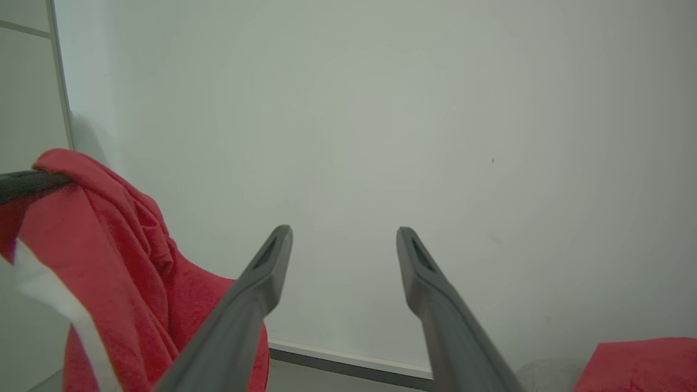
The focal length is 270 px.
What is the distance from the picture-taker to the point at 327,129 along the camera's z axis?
23.52 inches

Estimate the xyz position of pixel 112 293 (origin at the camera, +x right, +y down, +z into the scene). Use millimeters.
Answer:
(-138, 45, 150)

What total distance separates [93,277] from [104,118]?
3.019 feet

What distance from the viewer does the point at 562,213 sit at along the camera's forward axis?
1.669 feet

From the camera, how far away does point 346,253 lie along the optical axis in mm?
666

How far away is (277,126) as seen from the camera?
628 millimetres

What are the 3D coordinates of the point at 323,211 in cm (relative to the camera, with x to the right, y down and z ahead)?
(-6.0, -1.4, 65.3)

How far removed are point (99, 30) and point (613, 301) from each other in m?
1.440

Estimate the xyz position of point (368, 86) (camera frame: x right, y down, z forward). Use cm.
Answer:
(4.5, -27.4, 55.0)

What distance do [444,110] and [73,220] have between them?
557 mm

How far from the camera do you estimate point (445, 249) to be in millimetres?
593

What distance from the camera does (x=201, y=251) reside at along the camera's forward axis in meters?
0.796

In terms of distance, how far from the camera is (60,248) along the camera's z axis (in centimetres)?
14.4

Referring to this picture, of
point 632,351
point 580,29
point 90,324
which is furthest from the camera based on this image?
point 580,29

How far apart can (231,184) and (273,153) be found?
0.156m

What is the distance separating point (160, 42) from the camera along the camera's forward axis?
65.2 centimetres

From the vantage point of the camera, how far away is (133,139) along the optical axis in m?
0.758

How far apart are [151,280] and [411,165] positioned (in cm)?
49.8

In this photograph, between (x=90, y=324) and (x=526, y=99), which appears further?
(x=526, y=99)

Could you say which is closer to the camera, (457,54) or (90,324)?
(90,324)

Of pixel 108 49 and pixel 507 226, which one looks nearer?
pixel 507 226

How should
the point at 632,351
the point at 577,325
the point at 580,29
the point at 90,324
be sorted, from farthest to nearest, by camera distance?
1. the point at 577,325
2. the point at 580,29
3. the point at 632,351
4. the point at 90,324

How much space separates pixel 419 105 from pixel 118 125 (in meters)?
0.855
